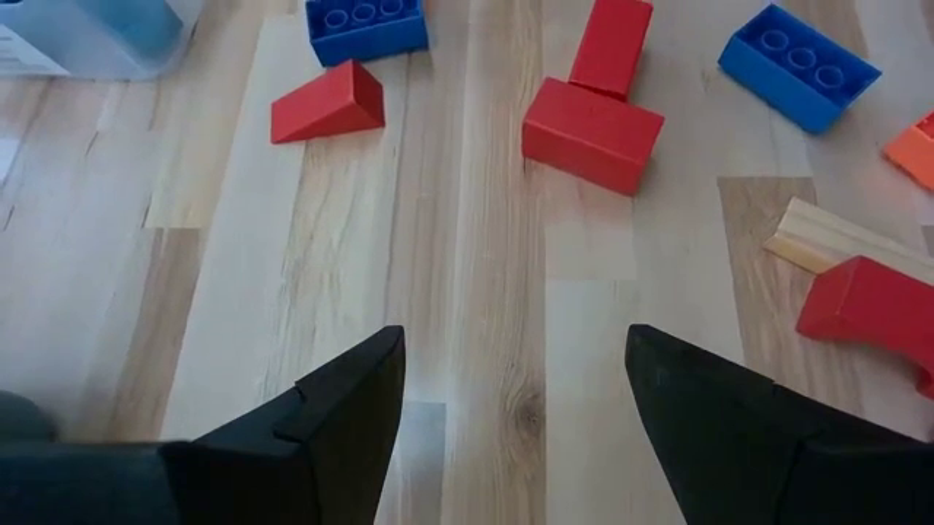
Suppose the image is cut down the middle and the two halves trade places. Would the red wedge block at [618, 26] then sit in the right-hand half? no
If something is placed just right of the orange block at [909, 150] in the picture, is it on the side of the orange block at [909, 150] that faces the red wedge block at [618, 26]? no
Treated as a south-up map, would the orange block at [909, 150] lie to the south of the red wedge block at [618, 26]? no
